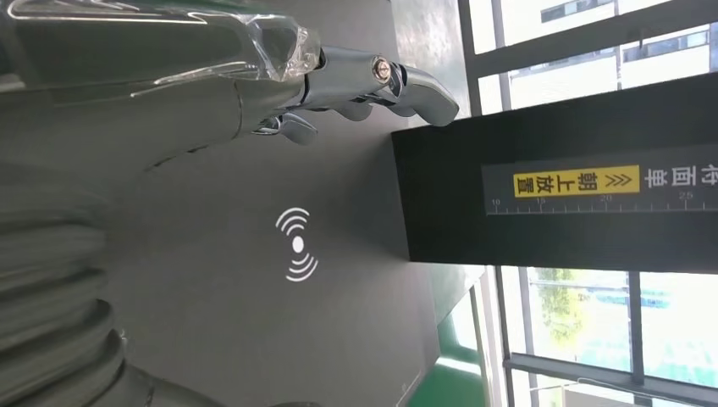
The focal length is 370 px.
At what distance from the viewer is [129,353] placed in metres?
0.16
